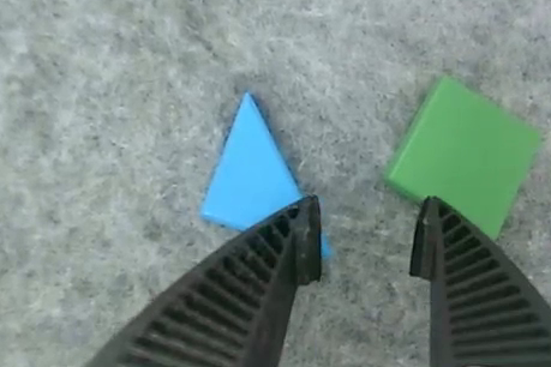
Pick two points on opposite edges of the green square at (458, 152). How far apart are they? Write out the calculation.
True size ≈ 3.6 cm
Edges: (411, 127), (519, 185)
Apparent size = √((519 − 411)² + (185 − 127)²) = 123 px
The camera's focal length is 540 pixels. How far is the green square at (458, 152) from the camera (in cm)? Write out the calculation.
Depth = focal length × true size / apparent size = 540 × 3.6 / 123 = 15.8 cm
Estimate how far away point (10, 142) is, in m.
0.134
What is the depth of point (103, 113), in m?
0.140
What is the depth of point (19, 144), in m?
0.134
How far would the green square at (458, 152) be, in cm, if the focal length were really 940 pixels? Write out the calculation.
Depth = focal length × true size / apparent size = 940 × 3.6 / 123 = 27.5 cm
